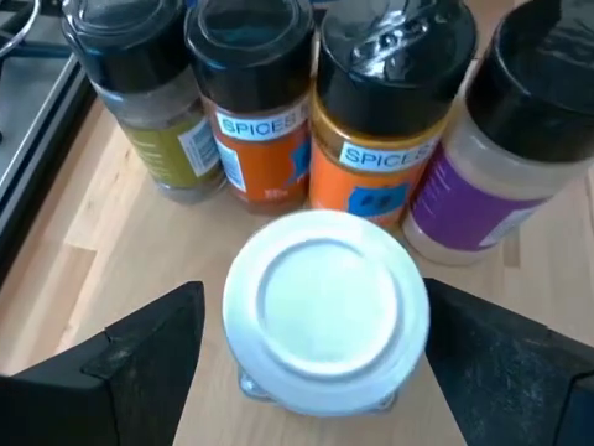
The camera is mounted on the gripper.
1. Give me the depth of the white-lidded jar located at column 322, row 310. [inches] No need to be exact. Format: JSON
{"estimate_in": 3}
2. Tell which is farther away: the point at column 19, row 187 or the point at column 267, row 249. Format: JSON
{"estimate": "point at column 19, row 187"}
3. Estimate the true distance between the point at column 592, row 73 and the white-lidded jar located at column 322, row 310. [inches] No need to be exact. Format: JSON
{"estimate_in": 4}
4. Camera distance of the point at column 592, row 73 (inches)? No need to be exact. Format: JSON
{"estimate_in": 4}
